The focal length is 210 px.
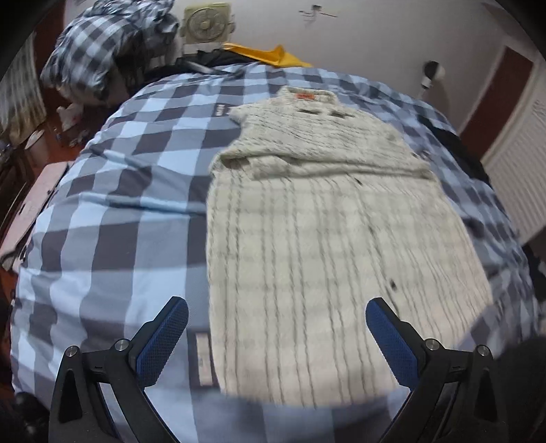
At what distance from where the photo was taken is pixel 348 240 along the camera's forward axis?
276 mm

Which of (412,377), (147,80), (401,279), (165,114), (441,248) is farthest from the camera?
(147,80)

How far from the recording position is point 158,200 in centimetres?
27.3

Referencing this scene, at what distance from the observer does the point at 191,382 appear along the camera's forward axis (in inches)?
6.23

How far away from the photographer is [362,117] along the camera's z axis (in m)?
0.53

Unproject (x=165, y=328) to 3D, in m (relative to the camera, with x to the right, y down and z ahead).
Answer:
(-0.049, 0.047, 0.077)

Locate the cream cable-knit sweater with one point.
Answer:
[309, 210]

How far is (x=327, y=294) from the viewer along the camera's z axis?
0.759 ft

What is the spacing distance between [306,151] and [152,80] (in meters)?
0.76

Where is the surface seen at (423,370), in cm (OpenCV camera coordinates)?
(5.4, 5.2, 4.7)

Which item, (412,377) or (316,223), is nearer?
(412,377)

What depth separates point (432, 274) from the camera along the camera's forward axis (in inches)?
10.25

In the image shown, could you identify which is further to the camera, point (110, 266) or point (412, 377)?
point (110, 266)

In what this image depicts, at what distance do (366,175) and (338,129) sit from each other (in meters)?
0.14

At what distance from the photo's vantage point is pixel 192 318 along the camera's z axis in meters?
0.20

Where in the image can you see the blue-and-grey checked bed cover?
(112,210)

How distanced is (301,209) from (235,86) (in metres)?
0.52

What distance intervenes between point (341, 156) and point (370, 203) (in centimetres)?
11.1

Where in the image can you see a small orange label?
(305,97)

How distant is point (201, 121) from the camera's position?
1.398 feet
